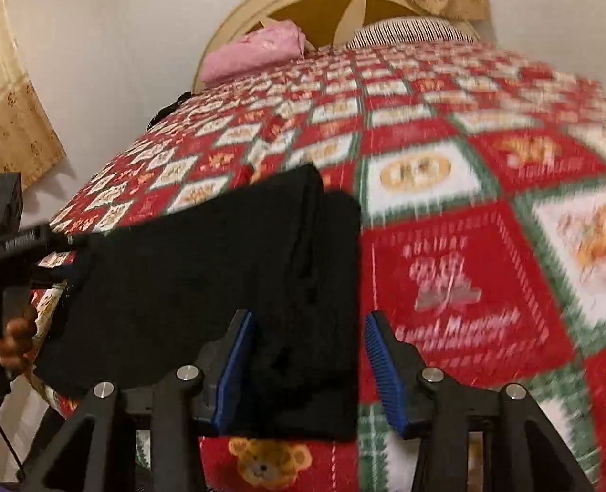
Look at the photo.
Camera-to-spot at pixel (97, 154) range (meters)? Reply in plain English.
Measured from the camera, the spot at pixel (97, 154) is 1.50 m away.
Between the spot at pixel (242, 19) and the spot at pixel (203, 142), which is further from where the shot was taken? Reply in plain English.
In terms of distance to the camera, between the spot at pixel (203, 142) and the spot at pixel (242, 19) the larger belongs to the spot at pixel (242, 19).
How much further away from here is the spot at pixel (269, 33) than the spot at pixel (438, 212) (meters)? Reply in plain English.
From the camera, the spot at pixel (269, 33) is more distant than the spot at pixel (438, 212) by 1.15 m.
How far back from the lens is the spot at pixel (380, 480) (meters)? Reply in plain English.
The spot at pixel (380, 480) is at a depth of 0.09 m.
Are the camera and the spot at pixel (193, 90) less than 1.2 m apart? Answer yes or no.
no
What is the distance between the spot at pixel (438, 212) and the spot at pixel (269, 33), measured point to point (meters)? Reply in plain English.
The straight-line distance between the spot at pixel (438, 212) and the spot at pixel (269, 33) is 1.64 m.
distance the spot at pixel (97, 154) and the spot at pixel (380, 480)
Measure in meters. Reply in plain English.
The distance of the spot at pixel (97, 154) from the spot at pixel (380, 480) is about 2.07 m.
